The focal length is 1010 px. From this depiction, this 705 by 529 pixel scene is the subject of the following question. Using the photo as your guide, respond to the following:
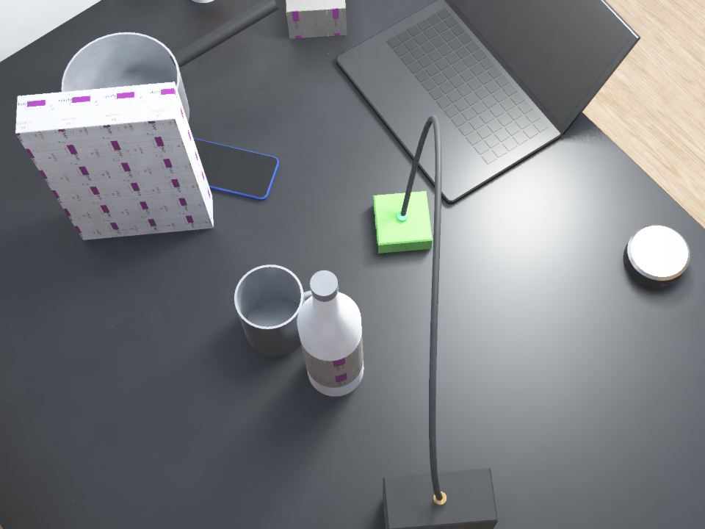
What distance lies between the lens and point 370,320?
1.391 m

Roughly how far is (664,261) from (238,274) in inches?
23.20

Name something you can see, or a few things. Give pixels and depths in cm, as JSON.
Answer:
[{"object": "box", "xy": [118, 159], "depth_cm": 125.6}, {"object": "mug", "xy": [270, 307], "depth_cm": 139.8}]

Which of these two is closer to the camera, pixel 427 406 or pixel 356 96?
pixel 427 406

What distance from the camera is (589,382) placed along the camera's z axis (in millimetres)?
1347

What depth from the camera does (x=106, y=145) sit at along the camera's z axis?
4.021 ft

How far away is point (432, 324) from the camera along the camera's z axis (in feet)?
3.566

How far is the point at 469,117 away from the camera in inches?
59.18

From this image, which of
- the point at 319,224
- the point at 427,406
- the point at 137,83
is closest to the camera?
the point at 427,406

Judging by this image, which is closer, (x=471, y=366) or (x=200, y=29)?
(x=471, y=366)

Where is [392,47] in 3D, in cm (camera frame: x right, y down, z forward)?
(6.2, -33.5, 155.7)

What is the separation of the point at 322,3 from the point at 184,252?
1.421 feet

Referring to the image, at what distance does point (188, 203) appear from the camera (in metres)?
1.380

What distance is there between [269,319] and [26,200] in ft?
1.352

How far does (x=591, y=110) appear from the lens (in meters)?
2.605

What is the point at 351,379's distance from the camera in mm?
1305

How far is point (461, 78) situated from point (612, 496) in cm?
64.9

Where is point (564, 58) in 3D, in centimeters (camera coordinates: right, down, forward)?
(30.5, -29.7, 145.3)
